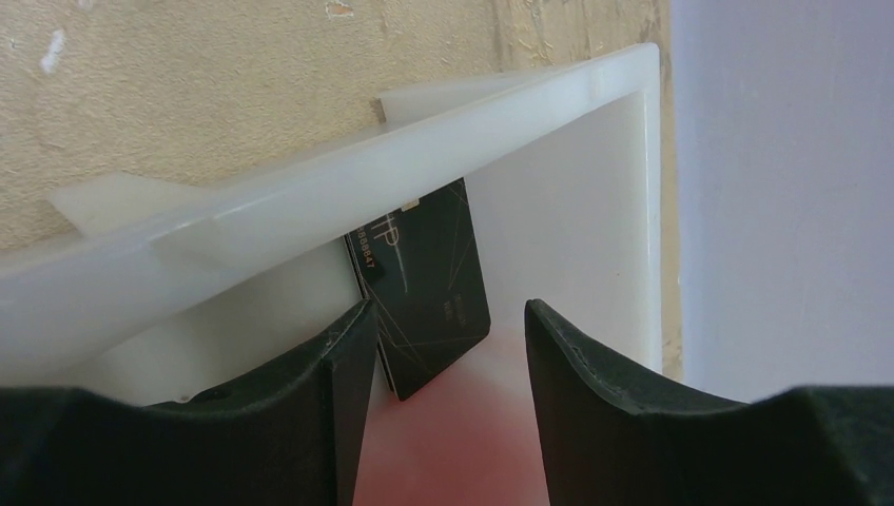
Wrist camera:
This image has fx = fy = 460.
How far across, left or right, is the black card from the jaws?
It's 0.5 inches to the left.
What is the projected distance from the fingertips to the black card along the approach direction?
The black card: 1.0 inches.
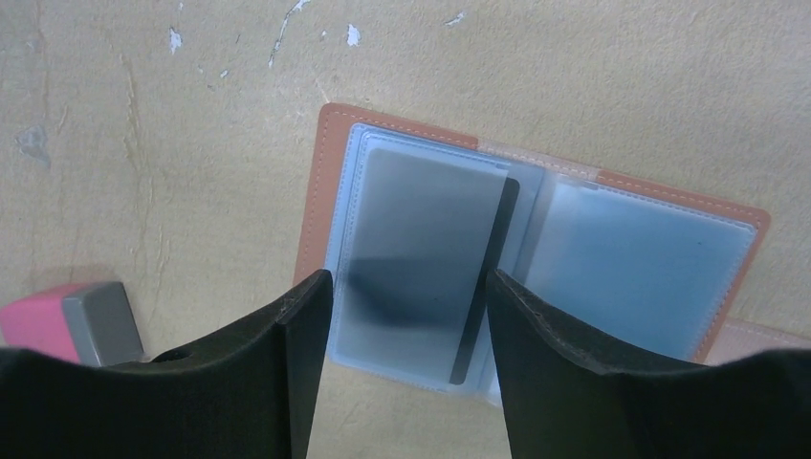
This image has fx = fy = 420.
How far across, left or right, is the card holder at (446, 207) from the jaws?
It's 0.5 inches to the right.
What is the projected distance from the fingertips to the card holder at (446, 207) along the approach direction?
The card holder at (446, 207): 1.0 inches.
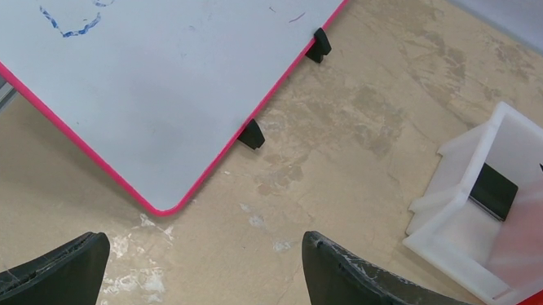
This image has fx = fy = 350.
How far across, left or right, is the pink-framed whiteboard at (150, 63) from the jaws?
It's 2.0 inches to the left.
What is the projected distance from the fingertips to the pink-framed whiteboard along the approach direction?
The pink-framed whiteboard: 7.2 inches.
